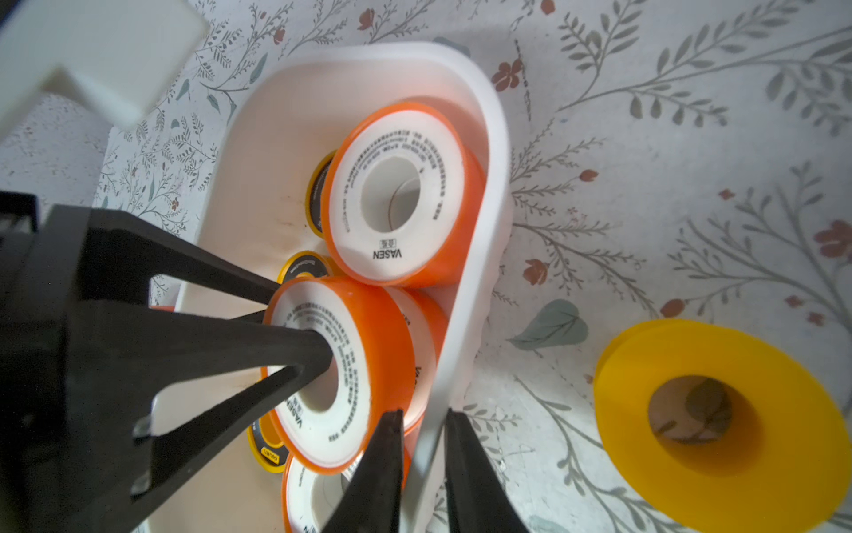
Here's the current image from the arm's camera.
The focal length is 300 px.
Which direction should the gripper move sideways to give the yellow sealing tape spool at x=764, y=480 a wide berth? left
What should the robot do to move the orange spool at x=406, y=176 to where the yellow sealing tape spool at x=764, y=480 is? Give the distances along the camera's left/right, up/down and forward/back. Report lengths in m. right 0.103, down 0.093, back 0.049
